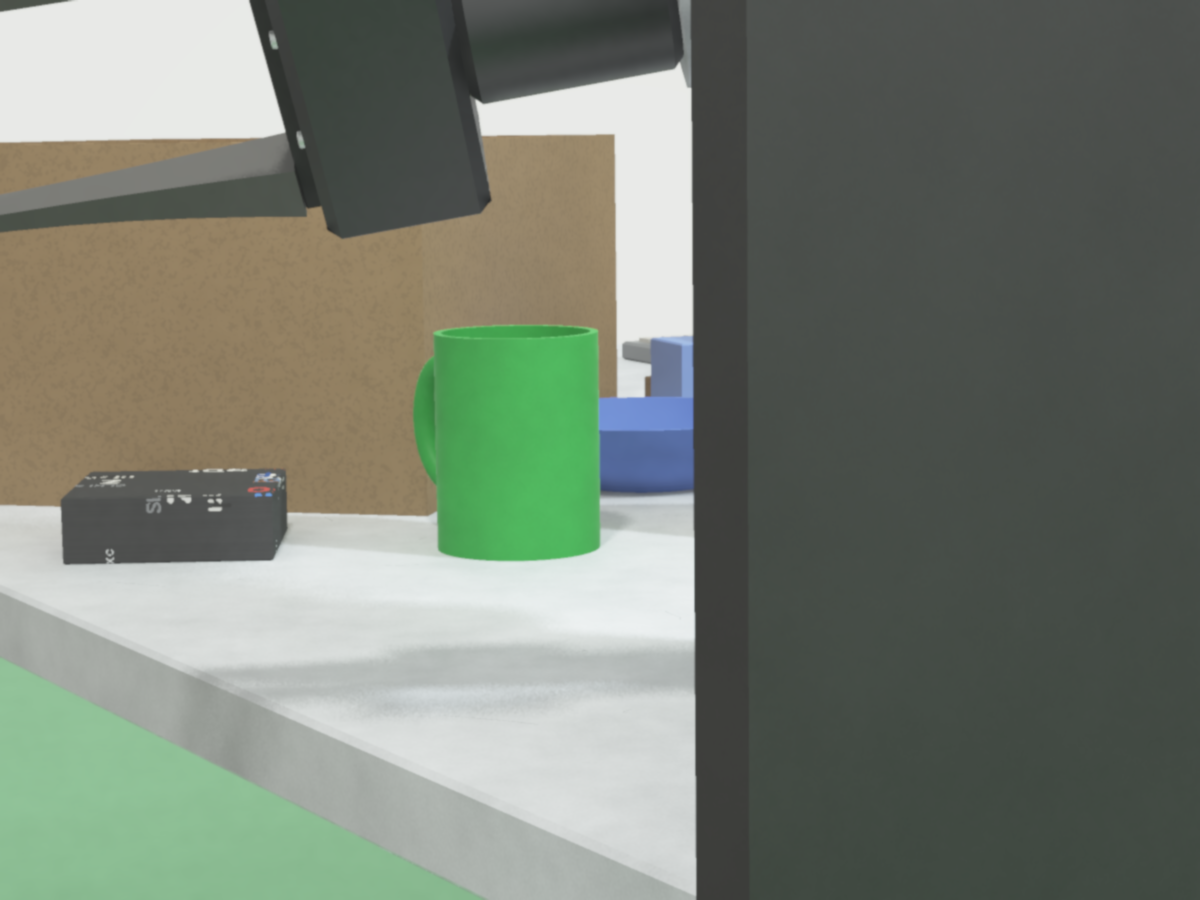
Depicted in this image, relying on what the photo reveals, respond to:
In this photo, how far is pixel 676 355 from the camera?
131.7cm

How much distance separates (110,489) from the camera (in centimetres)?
101.4

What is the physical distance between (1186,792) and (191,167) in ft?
1.076

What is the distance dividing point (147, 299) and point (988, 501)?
25.39 inches

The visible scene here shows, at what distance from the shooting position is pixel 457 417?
0.995 metres

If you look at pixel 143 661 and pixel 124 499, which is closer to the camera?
pixel 143 661

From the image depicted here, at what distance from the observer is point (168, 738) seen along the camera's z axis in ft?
2.700

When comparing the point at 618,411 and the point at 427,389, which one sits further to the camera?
the point at 618,411

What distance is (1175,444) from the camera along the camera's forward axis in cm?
59.3

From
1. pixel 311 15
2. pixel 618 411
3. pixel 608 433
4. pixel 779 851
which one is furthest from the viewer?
pixel 618 411

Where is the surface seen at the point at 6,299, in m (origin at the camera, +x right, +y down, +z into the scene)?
(-0.278, -0.071, 1.142)

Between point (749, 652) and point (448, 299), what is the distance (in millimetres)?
628

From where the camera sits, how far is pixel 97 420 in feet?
3.739

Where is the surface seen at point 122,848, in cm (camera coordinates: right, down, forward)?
(-54.1, 45.2, 276.0)

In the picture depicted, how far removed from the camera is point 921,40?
0.535m

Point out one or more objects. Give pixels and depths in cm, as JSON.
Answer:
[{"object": "mug", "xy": [512, 441], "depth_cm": 98.6}]

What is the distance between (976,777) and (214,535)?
497mm

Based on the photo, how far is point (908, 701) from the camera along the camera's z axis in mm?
553
